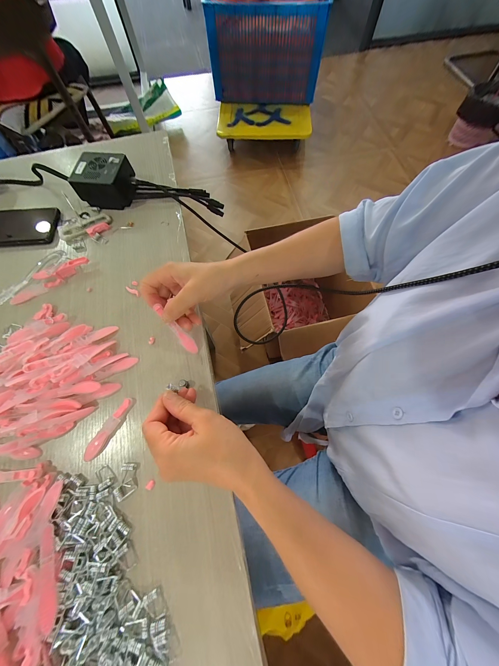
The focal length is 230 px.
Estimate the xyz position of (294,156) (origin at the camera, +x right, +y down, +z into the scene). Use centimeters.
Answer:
(29.4, -114.6, 149.1)

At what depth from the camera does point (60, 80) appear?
3.320 feet

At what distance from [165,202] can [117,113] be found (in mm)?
1851

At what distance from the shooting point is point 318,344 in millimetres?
702

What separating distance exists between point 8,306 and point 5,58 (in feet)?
4.412

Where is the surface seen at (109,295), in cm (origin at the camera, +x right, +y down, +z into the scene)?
(-21.0, -5.6, 34.3)

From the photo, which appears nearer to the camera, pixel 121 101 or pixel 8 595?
pixel 8 595

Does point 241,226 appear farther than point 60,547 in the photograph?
Yes

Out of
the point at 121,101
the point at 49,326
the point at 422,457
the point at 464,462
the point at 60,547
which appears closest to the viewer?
the point at 464,462

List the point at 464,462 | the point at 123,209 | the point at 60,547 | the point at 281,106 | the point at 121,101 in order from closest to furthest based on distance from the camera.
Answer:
the point at 464,462 < the point at 60,547 < the point at 123,209 < the point at 281,106 < the point at 121,101

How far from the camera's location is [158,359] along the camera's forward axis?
1.006 feet

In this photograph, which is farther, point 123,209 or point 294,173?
point 294,173

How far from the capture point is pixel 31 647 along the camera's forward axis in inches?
7.62

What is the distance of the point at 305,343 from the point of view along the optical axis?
704mm

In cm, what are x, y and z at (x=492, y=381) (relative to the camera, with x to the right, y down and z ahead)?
(17.1, 3.4, 16.1)

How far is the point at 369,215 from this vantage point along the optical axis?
291mm

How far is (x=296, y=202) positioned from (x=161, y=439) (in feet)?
4.997

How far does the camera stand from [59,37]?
3.567 ft

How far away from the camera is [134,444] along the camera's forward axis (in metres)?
0.270

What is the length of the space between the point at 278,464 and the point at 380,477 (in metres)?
0.766

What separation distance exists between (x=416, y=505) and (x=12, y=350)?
0.462m

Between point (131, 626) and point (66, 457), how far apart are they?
0.173 meters

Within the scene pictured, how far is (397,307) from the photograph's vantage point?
0.718ft
